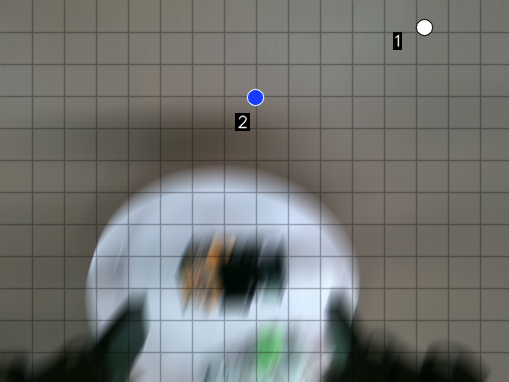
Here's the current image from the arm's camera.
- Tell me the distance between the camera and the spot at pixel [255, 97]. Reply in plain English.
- About 19.3 centimetres from the camera.
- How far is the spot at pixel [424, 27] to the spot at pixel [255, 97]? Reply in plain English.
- ~10.8 centimetres
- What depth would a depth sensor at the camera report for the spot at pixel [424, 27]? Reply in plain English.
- 18.1 centimetres from the camera.
